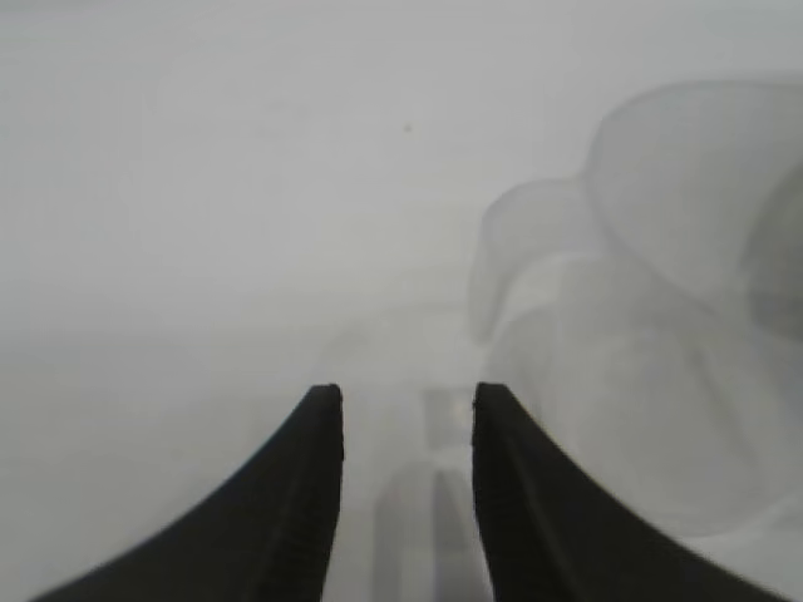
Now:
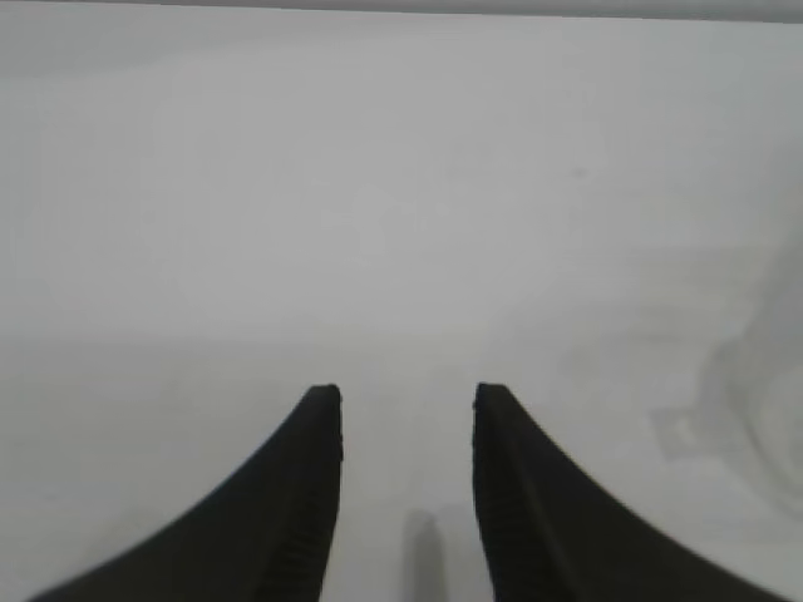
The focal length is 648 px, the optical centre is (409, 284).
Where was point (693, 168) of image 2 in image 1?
[535, 116]
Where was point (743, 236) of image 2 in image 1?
[577, 187]
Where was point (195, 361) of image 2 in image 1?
out of view
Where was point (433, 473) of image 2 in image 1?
[155, 476]
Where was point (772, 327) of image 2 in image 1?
[591, 286]
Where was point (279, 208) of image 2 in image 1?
[53, 180]
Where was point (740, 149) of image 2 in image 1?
[592, 94]
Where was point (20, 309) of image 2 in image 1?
out of view
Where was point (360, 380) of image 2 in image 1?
[96, 371]
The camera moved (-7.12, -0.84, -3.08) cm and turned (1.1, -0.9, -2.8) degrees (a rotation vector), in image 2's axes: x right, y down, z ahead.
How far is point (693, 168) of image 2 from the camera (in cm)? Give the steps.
In image 1: (535, 116)
Lens distortion: small
Without the rotation = (535, 116) rotated by (-1.1, 0.9, 2.8) degrees = (553, 135)
Shift in x = 553 − 693 = -140 px
Pixels from centre = 553 − 409 = 144 px
Depth = (focal length × move right − pixels from centre × move ahead) ÷ shift = (648 × (-7.12) − 144 × (-3.08)) ÷ (-140) = (-4613.76 − (-443.52)) ÷ (-140) = -4170.24 ÷ (-140) = 29.8 cm
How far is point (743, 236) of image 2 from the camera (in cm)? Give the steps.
In image 1: (577, 187)
Lens distortion: small
Without the rotation = (577, 187) rotated by (-1.1, 0.9, 2.8) degrees = (592, 208)
Shift in x = 592 − 743 = -151 px
Pixels from centre = 592 − 409 = 183 px
Depth = (focal length × move right − pixels from centre × move ahead) ÷ shift = (648 × (-7.12) − 183 × (-3.08)) ÷ (-151) = (-4613.76 − (-563.64)) ÷ (-151) = -4050.12 ÷ (-151) = 26.8 cm
